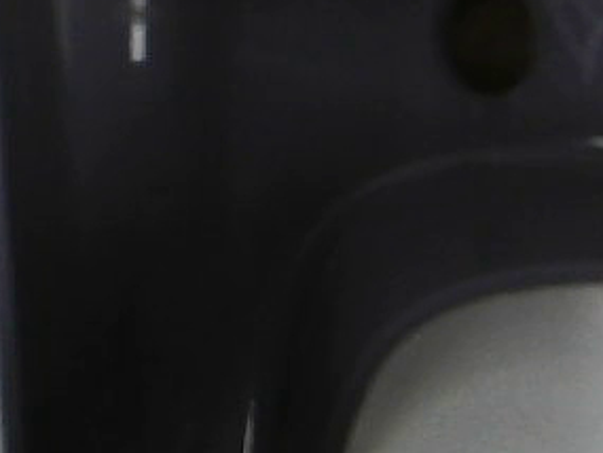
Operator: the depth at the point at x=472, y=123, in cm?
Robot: 12 centimeters
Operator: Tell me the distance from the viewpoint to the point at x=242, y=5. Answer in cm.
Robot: 11 centimeters
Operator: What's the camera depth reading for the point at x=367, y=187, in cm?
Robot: 12 centimeters
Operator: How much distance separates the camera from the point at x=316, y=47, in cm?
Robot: 11 centimeters
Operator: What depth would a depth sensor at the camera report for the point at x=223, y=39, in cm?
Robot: 11 centimeters
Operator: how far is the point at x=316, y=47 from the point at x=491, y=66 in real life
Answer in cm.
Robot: 2 centimeters
